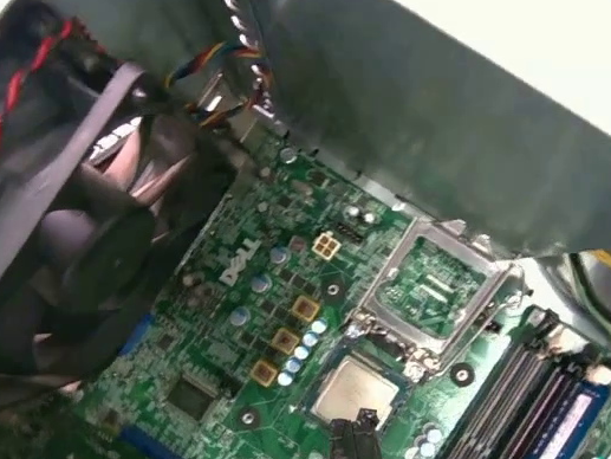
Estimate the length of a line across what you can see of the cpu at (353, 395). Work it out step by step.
True size ≈ 3.3 cm
Endpoints: (328, 379), (385, 417)
Size in pixels = √((385 - 328)² + (417 - 379)²) = 69 px
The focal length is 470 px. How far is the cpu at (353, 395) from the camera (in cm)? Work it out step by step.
Distance = focal length × true size / size in pixels = 470 × 3.3 / 69 = 22.5 cm
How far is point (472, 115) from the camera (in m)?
0.117
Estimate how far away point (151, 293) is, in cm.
18.1
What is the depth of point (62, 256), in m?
0.118
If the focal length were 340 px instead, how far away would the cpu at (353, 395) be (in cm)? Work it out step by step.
Distance = focal length × true size / size in pixels = 340 × 3.3 / 69 = 16.3 cm
